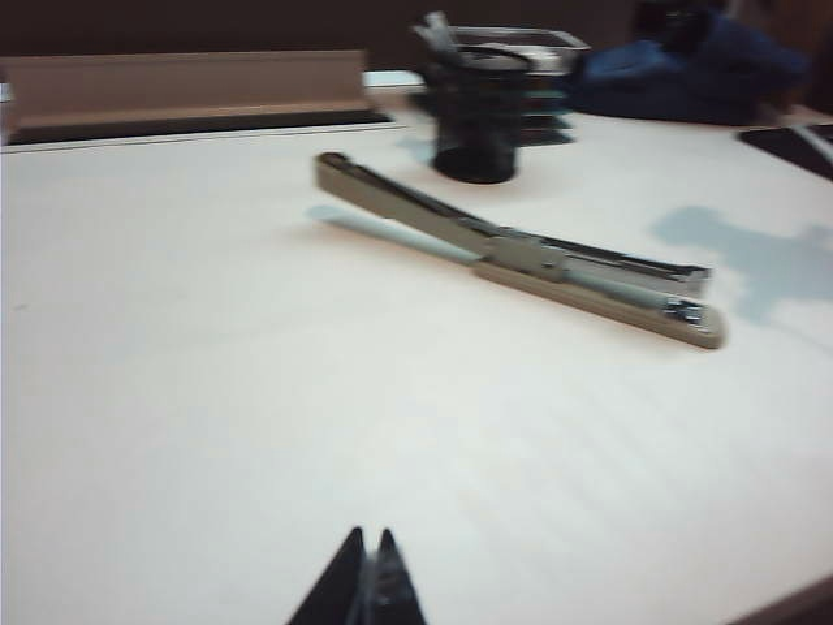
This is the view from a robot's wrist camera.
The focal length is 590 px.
The lateral move that lines the hand up with the stapler @ x=638, y=292 is 13.8 cm right.
The gripper's remaining advance to be level with the stapler @ x=638, y=292 is 26.6 cm.
